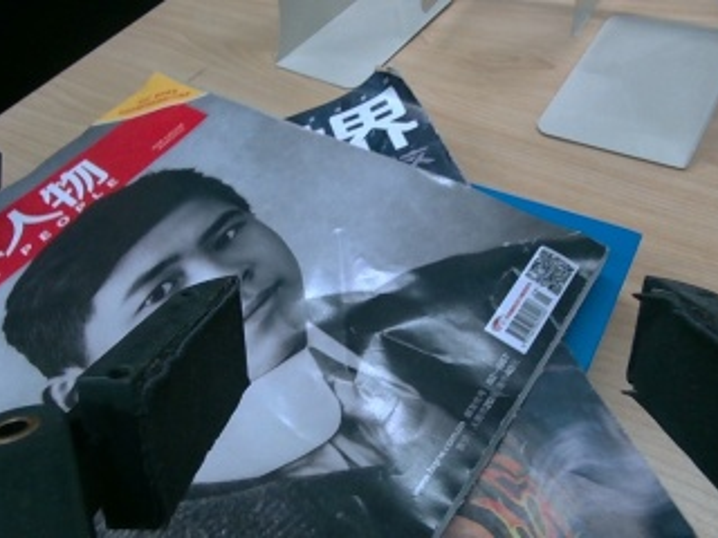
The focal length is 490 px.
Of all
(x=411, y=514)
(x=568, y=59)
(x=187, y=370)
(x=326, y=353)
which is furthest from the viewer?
(x=568, y=59)

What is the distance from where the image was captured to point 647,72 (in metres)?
0.28

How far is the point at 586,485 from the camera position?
12.3cm

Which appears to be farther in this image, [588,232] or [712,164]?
[712,164]

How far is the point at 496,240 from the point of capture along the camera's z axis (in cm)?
16.6

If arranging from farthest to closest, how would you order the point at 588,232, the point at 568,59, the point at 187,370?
the point at 568,59 > the point at 588,232 > the point at 187,370

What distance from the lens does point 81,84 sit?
449 millimetres

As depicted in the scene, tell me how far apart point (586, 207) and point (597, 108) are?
7.7cm

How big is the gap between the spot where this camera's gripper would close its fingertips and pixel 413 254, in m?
0.06

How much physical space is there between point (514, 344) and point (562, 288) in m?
0.03

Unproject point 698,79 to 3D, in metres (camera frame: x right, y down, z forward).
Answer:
(0.200, -0.112, 0.271)

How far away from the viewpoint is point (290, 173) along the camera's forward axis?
21.6cm

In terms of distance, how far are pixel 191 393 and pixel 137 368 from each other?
0.041 ft

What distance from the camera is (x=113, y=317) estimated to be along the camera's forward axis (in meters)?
0.19

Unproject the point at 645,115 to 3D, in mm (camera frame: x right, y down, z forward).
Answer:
(163, -88, 265)

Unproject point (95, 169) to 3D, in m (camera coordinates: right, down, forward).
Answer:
(-0.135, -0.051, 0.260)

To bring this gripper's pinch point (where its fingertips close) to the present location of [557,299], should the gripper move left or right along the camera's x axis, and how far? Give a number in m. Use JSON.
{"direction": "right", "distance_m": 0.047}

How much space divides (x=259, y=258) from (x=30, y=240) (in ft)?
0.40

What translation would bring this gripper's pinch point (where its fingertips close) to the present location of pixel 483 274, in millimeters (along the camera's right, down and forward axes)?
(25, -5, 49)

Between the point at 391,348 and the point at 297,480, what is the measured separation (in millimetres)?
47

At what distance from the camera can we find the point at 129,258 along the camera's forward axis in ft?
0.69

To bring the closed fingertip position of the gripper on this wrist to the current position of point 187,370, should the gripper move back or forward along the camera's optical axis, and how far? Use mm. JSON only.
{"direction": "back", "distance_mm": 36}

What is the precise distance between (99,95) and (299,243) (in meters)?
0.34

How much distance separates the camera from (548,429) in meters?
0.13

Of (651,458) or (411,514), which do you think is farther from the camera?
(651,458)

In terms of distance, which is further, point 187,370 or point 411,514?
point 411,514

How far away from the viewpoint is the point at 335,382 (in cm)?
15.2
